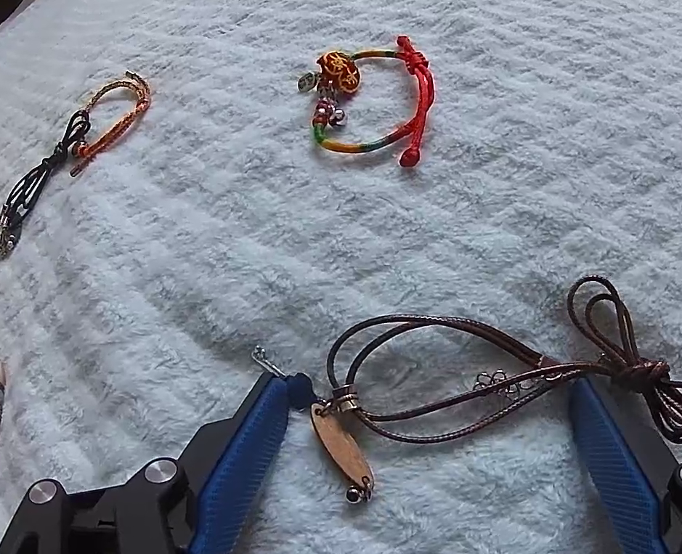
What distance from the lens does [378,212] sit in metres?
0.136

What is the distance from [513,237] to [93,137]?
0.693 ft

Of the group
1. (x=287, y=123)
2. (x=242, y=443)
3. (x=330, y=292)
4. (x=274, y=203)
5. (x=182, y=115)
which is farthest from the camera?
(x=182, y=115)

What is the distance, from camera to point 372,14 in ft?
0.669

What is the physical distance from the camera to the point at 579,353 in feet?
0.333

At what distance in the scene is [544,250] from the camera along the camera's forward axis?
0.118 m

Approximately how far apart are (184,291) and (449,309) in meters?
0.082

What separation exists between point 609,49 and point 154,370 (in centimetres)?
22.4

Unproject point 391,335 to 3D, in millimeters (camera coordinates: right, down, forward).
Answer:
(13, 15, 114)

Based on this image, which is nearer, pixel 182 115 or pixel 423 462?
pixel 423 462

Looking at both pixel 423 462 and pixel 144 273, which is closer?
pixel 423 462

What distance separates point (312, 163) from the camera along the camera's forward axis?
154mm

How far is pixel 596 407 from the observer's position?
8.5cm

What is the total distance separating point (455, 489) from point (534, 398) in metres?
0.029

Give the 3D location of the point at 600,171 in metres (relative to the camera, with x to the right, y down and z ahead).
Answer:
(0.085, -0.036, 0.127)

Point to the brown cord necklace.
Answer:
[497, 393]

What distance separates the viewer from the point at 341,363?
0.376 feet

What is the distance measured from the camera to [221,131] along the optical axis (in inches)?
6.95
